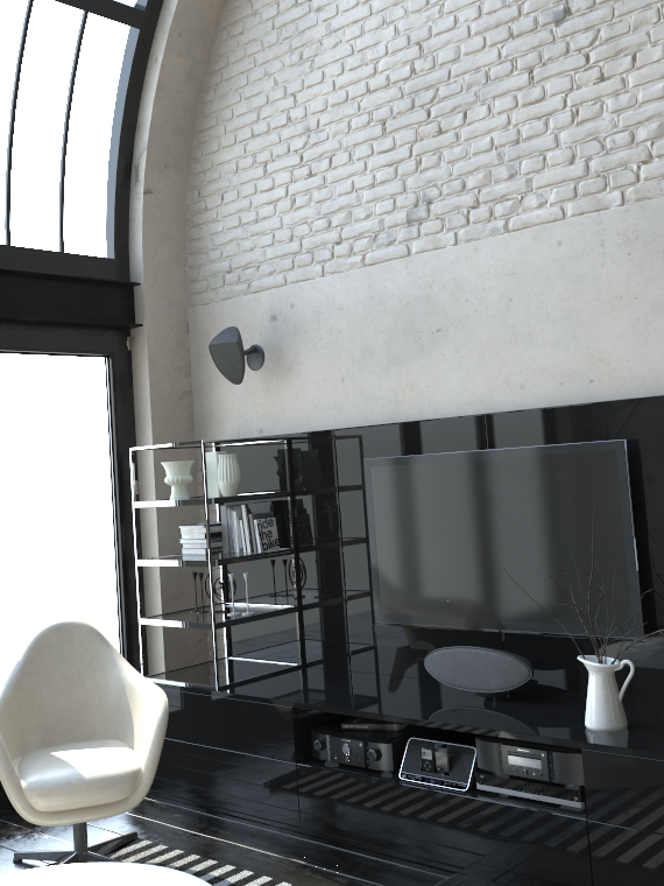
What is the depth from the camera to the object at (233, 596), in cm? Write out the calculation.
Edge pixels: (230, 572), (239, 614)
Actual size across the view: about 20.8 cm
Size in the image = sqrt((239 - 230)^2 + (614 - 572)^2) = 43 px
Focal length: about 1030 px
Depth = focal length * actual size / size in the image = 1030 * 20.8 / 43 = 498.2 cm
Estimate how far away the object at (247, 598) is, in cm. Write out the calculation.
Edge pixels: (245, 571), (248, 613)
Actual size across the view: about 20.5 cm
Size in the image = sqrt((248 - 245)^2 + (613 - 571)^2) = 42 px
Depth = focal length * actual size / size in the image = 1030 * 20.5 / 42 = 502.7 cm
